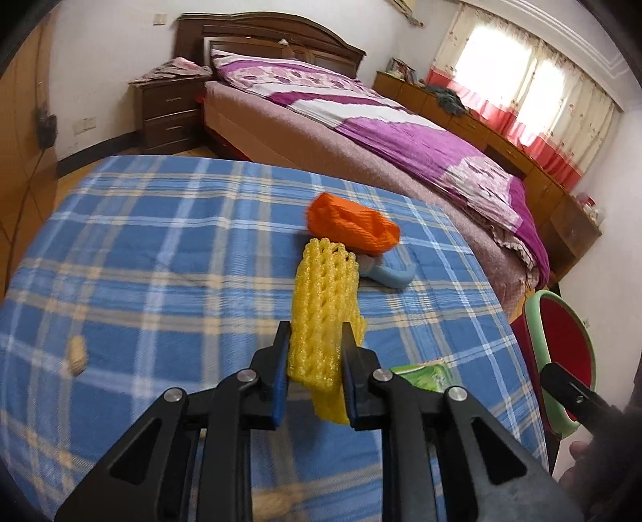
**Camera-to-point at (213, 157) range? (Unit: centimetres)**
The range from the camera to the point at (213, 157) is 131.9 centimetres.

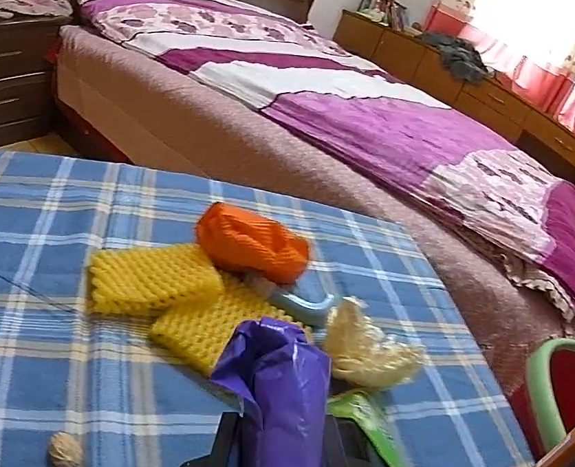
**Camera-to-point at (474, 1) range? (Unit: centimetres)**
The range from the camera to the point at (474, 1) is 285.1 centimetres.

